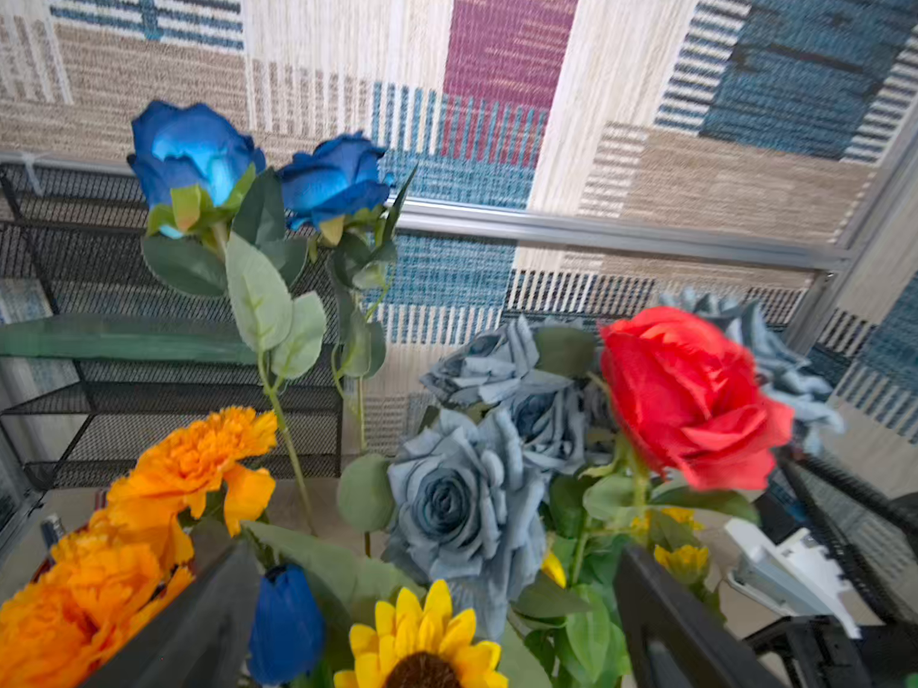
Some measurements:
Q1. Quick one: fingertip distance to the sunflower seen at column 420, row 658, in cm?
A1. 10.7 cm

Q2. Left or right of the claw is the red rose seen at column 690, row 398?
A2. right

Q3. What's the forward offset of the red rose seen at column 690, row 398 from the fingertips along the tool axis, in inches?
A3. 2.7 in

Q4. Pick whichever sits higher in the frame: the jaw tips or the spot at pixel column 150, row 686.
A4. the jaw tips

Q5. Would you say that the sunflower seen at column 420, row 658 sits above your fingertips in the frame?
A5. no

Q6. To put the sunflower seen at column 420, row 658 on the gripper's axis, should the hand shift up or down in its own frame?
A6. down

